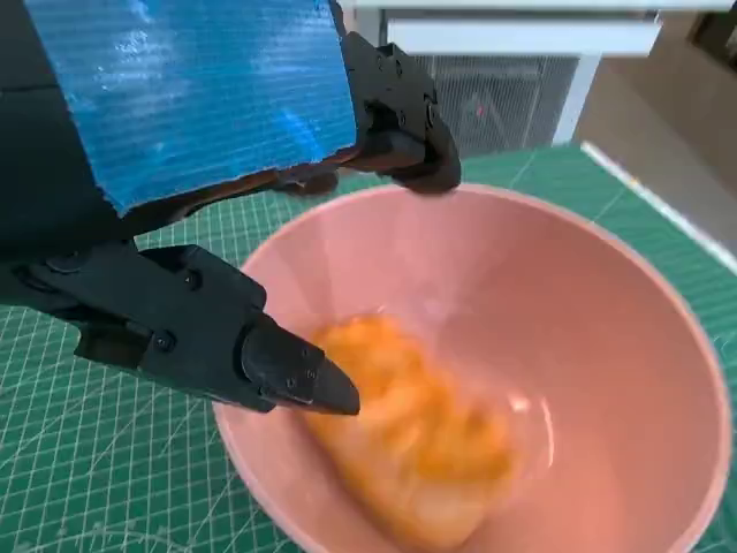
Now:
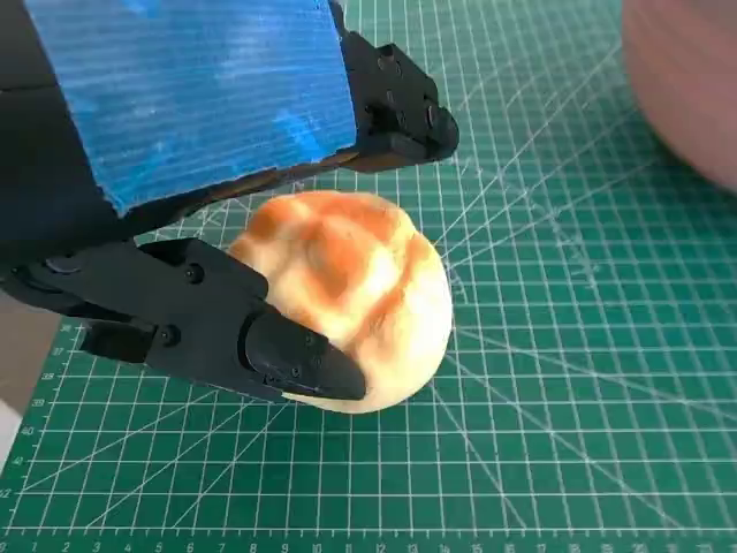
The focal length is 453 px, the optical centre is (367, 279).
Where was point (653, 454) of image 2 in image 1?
out of view
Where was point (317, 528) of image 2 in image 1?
out of view
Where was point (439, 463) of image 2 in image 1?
out of view
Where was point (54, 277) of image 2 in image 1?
on the gripper
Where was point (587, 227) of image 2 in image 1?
out of view
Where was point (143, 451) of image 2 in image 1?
out of view
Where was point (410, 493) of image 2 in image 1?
out of view
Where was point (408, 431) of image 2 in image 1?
out of view
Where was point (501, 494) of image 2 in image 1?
out of view
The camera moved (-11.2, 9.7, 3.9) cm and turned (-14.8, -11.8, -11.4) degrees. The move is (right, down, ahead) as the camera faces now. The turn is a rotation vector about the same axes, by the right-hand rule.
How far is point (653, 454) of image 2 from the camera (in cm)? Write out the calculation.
Same point in image 1: out of view, so can't triangulate
Estimated depth ≈ 14.3 cm
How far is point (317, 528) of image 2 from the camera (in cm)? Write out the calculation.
Same point in image 1: out of view, so can't triangulate
Estimated depth ≈ 13.5 cm
